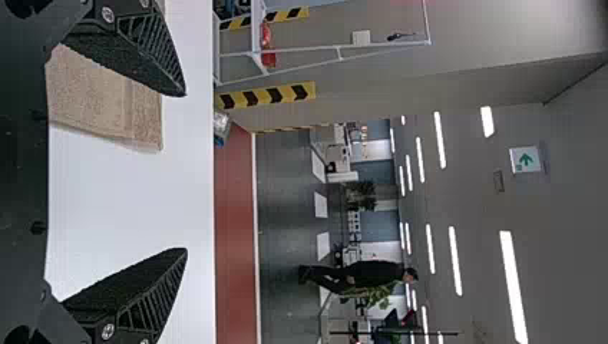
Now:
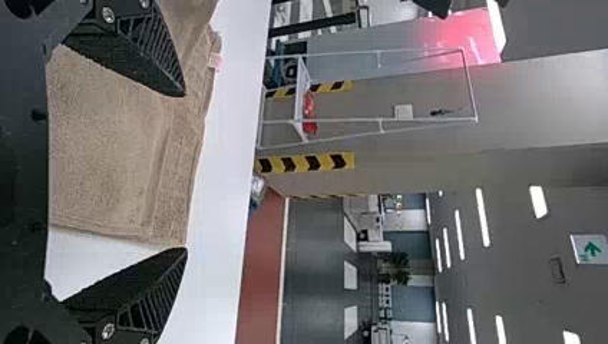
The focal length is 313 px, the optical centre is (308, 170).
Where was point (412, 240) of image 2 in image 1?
[378, 169]
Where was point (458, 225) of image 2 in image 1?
[418, 151]
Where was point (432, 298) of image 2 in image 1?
[397, 220]
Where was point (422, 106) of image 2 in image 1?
[378, 31]
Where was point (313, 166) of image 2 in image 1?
[275, 99]
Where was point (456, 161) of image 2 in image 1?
[412, 85]
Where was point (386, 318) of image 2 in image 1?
[356, 241]
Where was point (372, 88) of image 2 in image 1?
[329, 13]
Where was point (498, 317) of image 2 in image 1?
[451, 228]
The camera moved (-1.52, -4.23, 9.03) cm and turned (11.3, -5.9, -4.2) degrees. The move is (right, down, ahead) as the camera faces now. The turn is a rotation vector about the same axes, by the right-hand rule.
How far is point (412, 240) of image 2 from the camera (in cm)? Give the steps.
In image 1: (378, 169)
Lens distortion: small
Without the rotation = (378, 169) rotated by (-11.3, 5.9, 4.2) degrees = (412, 239)
Shift in y = 239 - 240 = -1 px, too small to triangulate
Depth ≈ 1326.7 cm
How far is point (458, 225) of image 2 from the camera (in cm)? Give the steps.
In image 1: (418, 151)
Lens distortion: small
Without the rotation = (418, 151) rotated by (-11.3, 5.9, 4.2) degrees = (456, 223)
Shift in x = 456 - 458 = -2 px, too small to triangulate
Depth ≈ 805.9 cm
